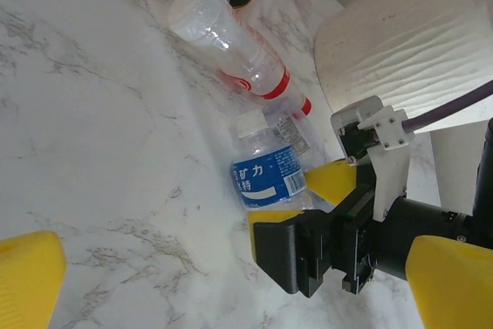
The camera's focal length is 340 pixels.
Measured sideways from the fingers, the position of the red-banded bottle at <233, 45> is 4 mm left.
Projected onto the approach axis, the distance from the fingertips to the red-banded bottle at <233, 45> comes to 266 mm.
